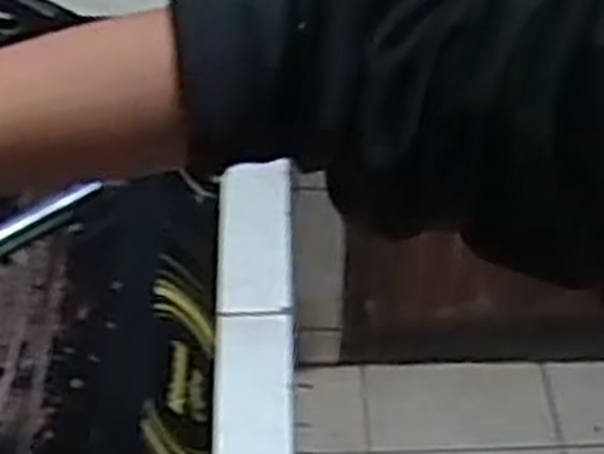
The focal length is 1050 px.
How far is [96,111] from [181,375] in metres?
0.325

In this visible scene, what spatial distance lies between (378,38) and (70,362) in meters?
0.340

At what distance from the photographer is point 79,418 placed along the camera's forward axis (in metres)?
0.579

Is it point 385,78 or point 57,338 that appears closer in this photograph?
point 385,78

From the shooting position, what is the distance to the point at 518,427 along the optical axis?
1635mm

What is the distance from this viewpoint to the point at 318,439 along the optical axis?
1591 mm

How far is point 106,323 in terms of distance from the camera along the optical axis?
2.039 ft

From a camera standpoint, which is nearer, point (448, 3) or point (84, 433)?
point (448, 3)

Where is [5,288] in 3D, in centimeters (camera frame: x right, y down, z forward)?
(-17.7, 3.6, 64.0)

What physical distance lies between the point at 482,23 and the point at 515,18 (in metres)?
0.011

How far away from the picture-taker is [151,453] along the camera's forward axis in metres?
0.592

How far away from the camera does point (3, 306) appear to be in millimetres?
633

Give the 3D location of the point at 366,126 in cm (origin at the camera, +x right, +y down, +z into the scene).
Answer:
(2.0, -3.2, 33.1)

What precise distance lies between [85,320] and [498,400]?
3.783 ft

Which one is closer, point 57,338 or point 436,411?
point 57,338

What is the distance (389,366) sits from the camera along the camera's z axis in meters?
1.683

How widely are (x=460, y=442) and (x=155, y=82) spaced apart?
4.456 ft

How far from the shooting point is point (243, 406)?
2.365ft

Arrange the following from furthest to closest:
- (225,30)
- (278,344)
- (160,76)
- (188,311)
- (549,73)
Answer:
(278,344)
(188,311)
(225,30)
(160,76)
(549,73)

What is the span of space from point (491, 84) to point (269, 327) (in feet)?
1.604

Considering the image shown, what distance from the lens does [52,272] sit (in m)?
0.655

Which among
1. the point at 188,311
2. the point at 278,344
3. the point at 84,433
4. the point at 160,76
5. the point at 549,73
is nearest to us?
the point at 549,73

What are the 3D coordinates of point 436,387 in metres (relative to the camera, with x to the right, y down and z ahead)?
(0.214, 0.253, 1.679)
